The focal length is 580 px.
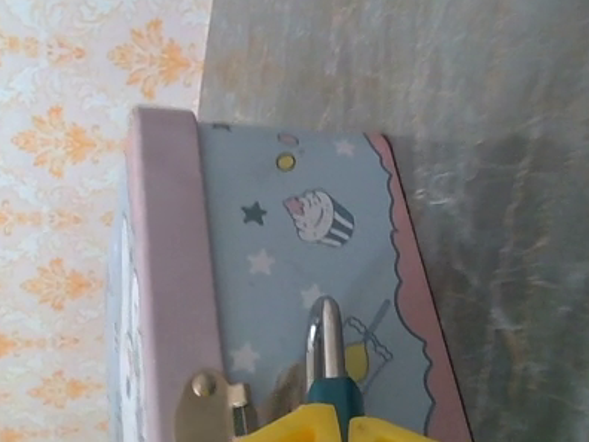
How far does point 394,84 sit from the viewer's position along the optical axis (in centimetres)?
17.6

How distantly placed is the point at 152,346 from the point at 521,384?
79 mm

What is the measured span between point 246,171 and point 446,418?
78 mm

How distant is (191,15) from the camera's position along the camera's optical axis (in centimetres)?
41.5

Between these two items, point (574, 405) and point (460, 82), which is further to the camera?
point (460, 82)

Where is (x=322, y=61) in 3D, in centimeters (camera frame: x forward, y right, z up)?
(22.8, 1.1, 6.2)

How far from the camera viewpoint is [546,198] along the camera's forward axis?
0.385 ft

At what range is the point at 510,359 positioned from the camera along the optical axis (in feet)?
0.42

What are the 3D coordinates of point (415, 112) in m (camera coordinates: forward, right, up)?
(0.165, 0.035, 0.031)

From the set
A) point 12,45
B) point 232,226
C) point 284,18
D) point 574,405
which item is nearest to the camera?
point 574,405

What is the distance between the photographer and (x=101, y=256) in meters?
0.52

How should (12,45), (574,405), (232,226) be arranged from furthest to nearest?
(12,45)
(232,226)
(574,405)

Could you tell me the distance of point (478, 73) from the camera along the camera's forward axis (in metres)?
0.14

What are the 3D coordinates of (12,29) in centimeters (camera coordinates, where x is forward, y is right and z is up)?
(39.3, -18.1, 12.4)

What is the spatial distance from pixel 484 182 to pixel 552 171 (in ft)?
0.07

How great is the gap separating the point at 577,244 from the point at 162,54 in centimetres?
37.2

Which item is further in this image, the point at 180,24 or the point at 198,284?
the point at 180,24

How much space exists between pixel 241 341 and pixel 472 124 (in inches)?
2.98

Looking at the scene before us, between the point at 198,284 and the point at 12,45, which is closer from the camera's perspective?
the point at 198,284

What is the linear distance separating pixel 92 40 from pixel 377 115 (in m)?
0.29

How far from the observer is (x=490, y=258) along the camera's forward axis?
0.439ft

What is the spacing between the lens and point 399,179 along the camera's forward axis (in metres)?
0.17

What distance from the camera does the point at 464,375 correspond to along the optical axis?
14.3cm
